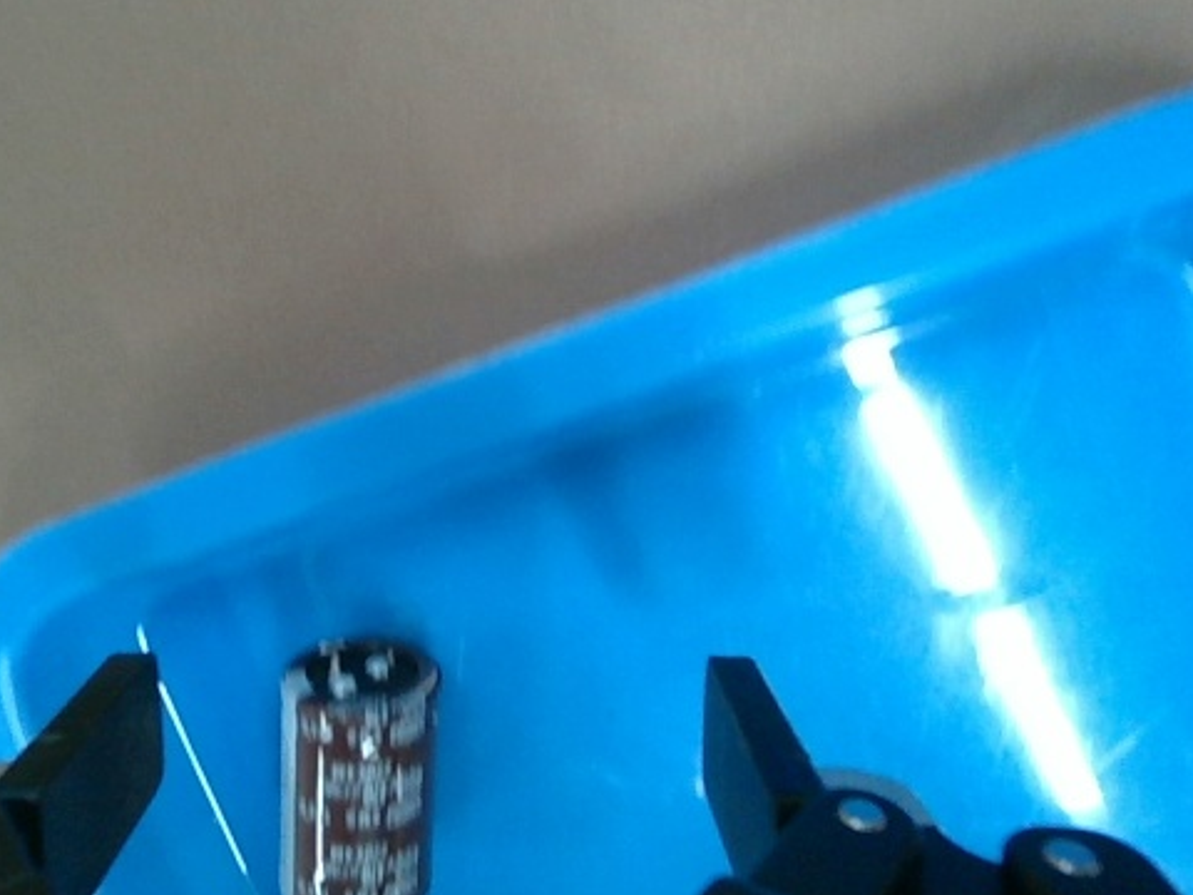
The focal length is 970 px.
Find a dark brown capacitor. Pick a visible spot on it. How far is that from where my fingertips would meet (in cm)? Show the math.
Where the fingertips would meet: at (432, 713), depth ≈ 16.4 cm
Dark brown capacitor: at (356, 781), depth ≈ 17.6 cm
Forward = object depth - fingertip depth = 17.6 - 16.4 = 1.2 cm
Right of the fingertips ≈ -1.5 cm
Down from the fingertips ≈ 1.7 cm
Straight-line distance = √(forward² + right² + down²) = √(1.2² + (-1.5)² + 1.7²) = 2.6 cm
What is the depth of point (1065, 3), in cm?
16.2
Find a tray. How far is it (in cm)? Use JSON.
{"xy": [562, 394], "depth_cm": 15.0}
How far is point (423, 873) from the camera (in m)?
0.19
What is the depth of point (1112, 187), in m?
0.13
